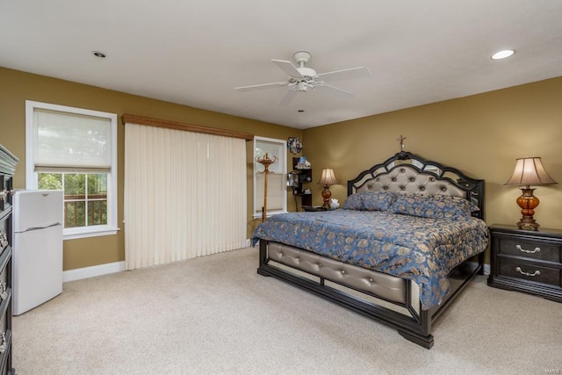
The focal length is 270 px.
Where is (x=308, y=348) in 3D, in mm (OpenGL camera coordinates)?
(205, -1191, -2031)

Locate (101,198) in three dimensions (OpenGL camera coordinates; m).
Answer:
(-2.45, -0.14, -3.75)

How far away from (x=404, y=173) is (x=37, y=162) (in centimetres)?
495

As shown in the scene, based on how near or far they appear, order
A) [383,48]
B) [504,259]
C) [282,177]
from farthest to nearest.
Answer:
1. [282,177]
2. [504,259]
3. [383,48]

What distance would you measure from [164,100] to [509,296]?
16.5 feet

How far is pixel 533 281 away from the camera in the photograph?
297 cm

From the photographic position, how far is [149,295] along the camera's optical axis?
295 cm

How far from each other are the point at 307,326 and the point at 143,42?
2.87 metres

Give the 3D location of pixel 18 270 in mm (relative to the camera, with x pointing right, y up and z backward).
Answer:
(-2410, -767, -2520)

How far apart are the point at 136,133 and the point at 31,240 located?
1772 mm

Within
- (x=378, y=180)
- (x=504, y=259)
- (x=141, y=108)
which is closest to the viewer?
(x=504, y=259)

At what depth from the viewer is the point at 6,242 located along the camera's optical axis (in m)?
1.33

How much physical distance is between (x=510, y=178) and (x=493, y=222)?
0.72m

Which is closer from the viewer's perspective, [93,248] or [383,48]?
[383,48]

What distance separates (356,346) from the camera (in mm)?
2053

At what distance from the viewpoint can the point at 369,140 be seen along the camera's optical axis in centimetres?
494

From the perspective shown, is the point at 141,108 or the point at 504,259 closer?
the point at 504,259

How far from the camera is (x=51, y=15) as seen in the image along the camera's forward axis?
2053 mm

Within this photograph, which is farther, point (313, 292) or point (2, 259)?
point (313, 292)

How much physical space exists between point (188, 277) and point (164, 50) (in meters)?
2.61

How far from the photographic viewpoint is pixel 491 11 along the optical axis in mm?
1979

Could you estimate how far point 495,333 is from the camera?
221cm

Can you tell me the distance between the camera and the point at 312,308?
2654 millimetres
